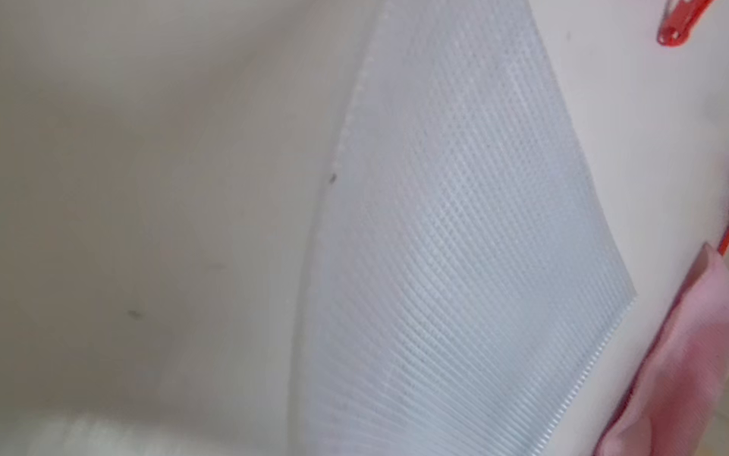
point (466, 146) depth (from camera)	14.0 centimetres
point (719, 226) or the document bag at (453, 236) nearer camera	the document bag at (453, 236)
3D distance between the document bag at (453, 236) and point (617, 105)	9.6 centimetres
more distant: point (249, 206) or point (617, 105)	point (617, 105)
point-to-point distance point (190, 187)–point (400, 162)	5.3 centimetres
